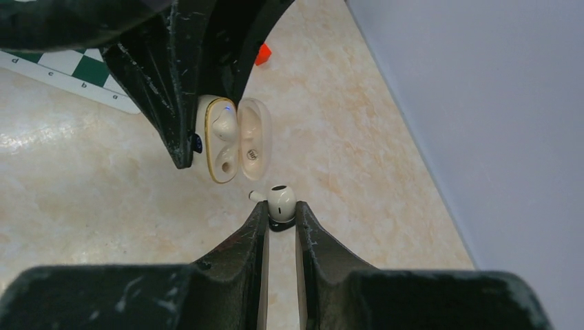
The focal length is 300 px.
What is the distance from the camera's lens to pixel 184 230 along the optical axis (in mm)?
391

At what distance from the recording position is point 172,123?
0.569 ft

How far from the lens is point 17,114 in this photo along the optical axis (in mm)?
346

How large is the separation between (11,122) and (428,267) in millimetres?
669

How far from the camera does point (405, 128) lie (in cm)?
64.5

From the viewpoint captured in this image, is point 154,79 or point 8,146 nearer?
point 154,79

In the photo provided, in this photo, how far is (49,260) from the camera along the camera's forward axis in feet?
1.057

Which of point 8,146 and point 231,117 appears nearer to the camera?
point 231,117

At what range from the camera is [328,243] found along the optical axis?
0.092m

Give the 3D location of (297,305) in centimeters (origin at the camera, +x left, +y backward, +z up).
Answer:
(-0.7, -43.0, -20.1)

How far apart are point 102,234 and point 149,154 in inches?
4.50

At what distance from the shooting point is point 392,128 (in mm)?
625

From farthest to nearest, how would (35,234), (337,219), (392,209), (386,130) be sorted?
(386,130) > (392,209) > (337,219) > (35,234)

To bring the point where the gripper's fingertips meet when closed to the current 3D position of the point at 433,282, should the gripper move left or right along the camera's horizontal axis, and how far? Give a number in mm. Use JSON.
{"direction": "right", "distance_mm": 20}

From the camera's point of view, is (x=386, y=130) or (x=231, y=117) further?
(x=386, y=130)

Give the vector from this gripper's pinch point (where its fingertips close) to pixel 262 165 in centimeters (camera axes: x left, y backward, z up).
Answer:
(1.5, -4.0, 2.2)

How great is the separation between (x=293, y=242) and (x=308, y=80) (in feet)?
0.980

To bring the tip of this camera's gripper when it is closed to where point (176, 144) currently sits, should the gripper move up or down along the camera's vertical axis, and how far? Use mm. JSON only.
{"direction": "up", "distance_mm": 34}

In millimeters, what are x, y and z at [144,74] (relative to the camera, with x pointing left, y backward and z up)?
(83, -165, 52)

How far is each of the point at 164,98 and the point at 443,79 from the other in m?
0.578

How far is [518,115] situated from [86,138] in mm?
661

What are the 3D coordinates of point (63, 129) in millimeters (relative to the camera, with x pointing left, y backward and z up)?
(282, -362, 46)

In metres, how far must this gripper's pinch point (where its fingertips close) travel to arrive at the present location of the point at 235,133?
0.055

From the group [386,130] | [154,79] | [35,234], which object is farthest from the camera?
[386,130]

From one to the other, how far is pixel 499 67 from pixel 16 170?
0.710 metres

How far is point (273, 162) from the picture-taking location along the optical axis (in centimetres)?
47.8

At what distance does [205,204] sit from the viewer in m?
0.413
